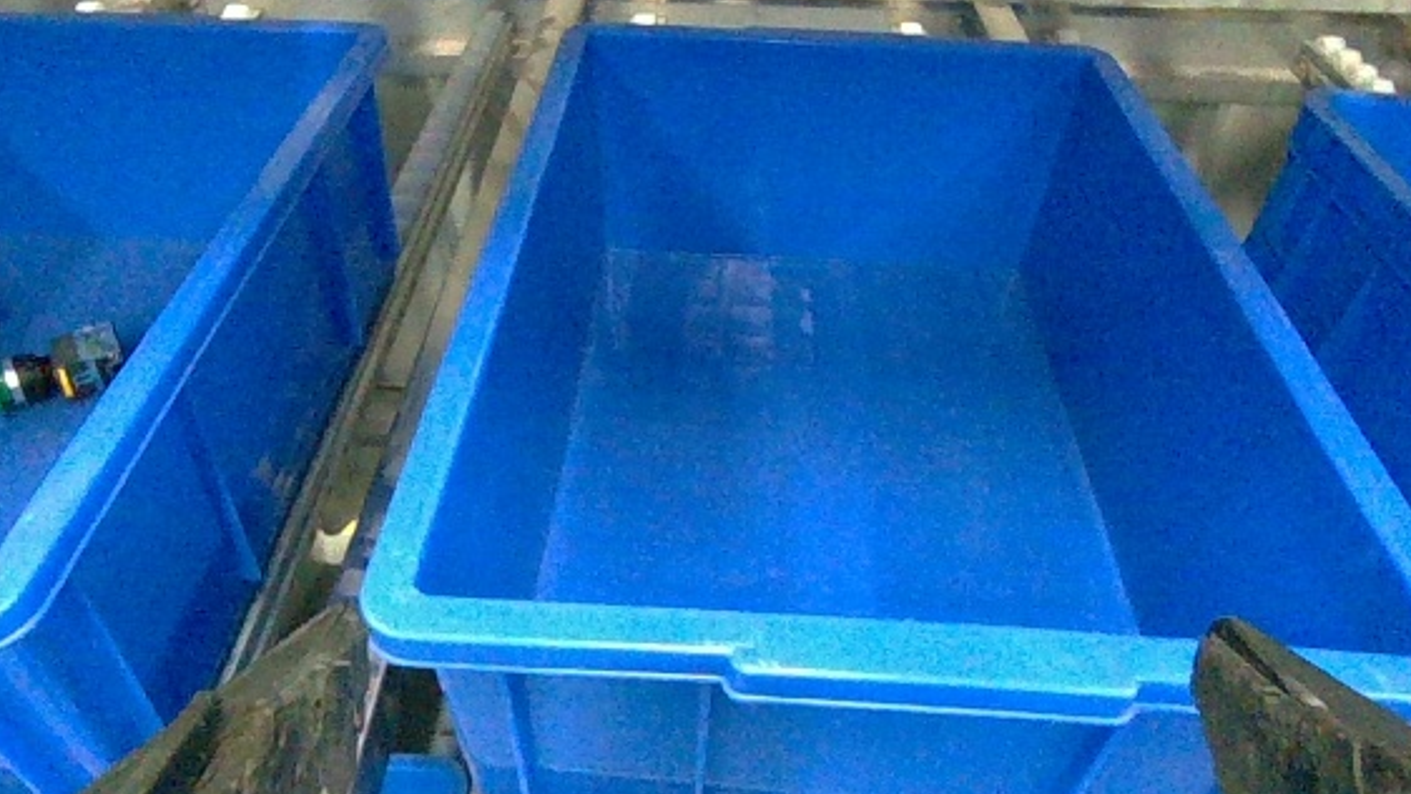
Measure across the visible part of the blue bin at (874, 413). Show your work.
True size: about 35.8 cm
Opposite edges: (423, 419), (1385, 477)
Apparent size = sqrt((1385 - 423)^2 + (477 - 419)^2) = 964 px
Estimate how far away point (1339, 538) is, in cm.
36.3
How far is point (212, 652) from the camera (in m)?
0.458
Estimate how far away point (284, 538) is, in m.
0.509
